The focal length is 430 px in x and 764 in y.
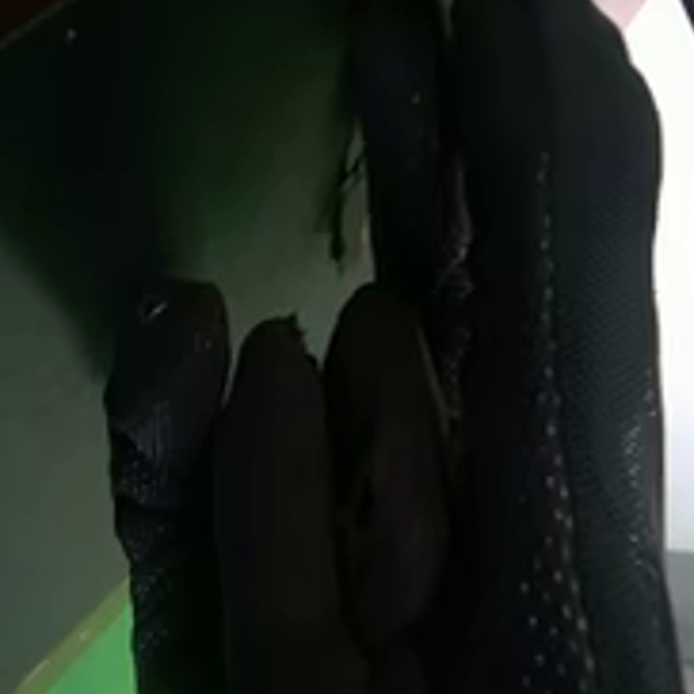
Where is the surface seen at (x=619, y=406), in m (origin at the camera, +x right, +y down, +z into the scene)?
(0.039, 0.005, 0.062)

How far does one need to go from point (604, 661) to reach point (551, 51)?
0.05 metres

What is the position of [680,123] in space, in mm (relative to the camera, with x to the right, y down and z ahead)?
(2304, -868, 2998)

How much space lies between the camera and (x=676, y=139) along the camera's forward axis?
297.9 centimetres

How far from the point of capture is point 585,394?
2.46 inches

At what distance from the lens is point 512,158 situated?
0.220ft

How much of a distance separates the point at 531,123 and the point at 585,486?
1.23 inches

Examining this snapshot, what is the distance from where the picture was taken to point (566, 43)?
6.7cm

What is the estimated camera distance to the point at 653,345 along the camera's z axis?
64 mm

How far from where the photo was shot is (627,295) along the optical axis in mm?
63

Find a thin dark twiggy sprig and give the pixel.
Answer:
(345, 184)

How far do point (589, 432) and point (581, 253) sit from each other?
0.01 m

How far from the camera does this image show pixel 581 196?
6.3 cm

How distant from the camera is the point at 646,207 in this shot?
0.07 m
